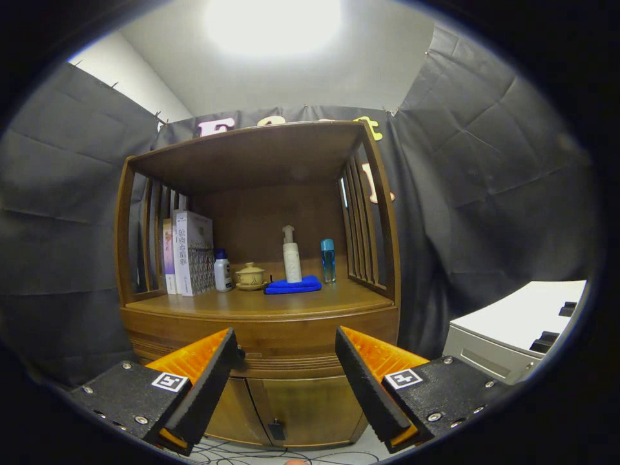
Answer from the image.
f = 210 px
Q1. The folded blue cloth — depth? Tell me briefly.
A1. Around 49 cm.

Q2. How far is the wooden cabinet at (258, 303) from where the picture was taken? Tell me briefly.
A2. Roughly 39 cm.

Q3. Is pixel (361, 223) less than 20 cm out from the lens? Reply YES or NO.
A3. NO

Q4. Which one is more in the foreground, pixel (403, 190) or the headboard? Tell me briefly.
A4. There isn't a headboard in this view.

